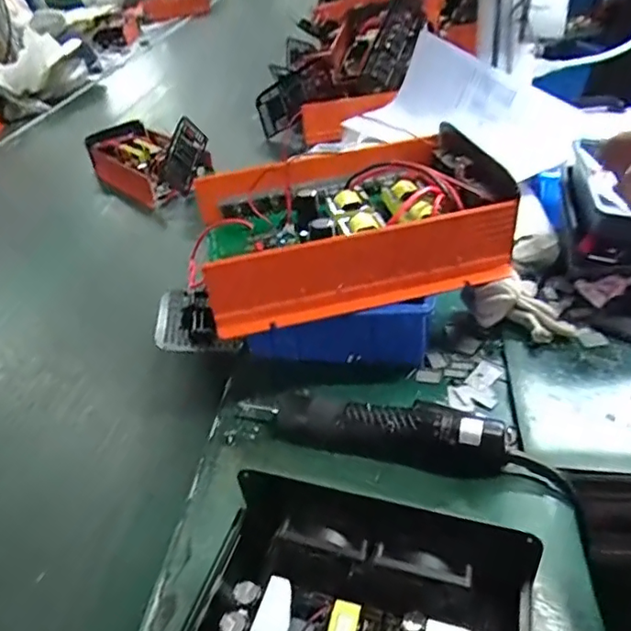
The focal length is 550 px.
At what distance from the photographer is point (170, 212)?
0.909m

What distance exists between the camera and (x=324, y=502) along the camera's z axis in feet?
1.097

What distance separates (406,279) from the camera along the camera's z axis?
0.516 meters

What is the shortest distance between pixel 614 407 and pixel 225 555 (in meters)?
0.363

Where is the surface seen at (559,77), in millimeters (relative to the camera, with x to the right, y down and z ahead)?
(335, -326, 759)

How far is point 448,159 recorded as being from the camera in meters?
0.573

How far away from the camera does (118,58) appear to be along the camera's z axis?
1.634m

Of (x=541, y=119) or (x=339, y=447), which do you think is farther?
(x=541, y=119)

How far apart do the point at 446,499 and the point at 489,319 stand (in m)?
0.208

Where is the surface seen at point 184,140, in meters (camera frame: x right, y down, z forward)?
(-0.213, -0.285, 0.901)

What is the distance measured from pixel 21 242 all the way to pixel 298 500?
889 millimetres

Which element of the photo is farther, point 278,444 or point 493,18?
point 493,18

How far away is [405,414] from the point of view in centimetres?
46.7

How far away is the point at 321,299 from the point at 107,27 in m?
1.613

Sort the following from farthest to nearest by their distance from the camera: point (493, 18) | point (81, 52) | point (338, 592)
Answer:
point (81, 52), point (493, 18), point (338, 592)

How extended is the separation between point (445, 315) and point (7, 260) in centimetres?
79.2

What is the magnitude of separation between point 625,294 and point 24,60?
1.394 metres

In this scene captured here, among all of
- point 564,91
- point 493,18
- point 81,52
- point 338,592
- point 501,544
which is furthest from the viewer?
point 81,52

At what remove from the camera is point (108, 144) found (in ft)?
3.320

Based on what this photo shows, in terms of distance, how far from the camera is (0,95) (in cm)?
130.4

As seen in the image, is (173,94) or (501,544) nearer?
(501,544)

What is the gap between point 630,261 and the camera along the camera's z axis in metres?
0.564

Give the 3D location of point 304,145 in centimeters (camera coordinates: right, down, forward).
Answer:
(-2.1, -31.6, 102.6)
